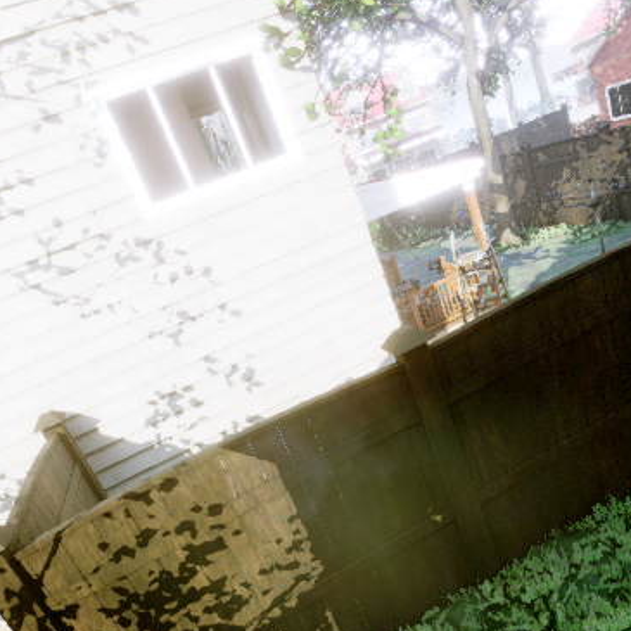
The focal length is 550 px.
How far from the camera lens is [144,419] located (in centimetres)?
680

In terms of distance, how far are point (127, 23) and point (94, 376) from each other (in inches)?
151

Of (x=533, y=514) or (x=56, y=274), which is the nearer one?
(x=533, y=514)

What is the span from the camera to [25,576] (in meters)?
3.68

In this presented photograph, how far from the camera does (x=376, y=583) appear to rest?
450cm

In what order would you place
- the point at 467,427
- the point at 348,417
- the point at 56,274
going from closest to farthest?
the point at 348,417
the point at 467,427
the point at 56,274

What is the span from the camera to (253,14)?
6.68 m

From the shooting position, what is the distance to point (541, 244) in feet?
50.5

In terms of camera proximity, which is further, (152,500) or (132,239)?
(132,239)

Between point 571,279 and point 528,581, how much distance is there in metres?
2.67

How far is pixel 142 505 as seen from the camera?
3.86m

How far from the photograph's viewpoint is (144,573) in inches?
154

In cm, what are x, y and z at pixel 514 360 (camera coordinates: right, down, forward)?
(169, 40, 461)

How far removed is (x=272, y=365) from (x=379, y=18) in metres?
14.0

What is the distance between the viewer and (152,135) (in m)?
9.35

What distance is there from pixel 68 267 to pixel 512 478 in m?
5.18

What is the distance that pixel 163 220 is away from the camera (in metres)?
6.63

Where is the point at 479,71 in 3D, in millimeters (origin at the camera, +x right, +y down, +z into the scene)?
(4436, -6419, 15464)

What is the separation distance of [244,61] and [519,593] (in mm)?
8183

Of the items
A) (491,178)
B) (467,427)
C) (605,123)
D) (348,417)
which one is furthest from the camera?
(491,178)

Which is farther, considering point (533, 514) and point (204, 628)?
point (533, 514)

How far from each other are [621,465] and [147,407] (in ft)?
17.5

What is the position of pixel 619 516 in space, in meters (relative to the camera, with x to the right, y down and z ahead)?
(2.92, 1.93, 4.98)
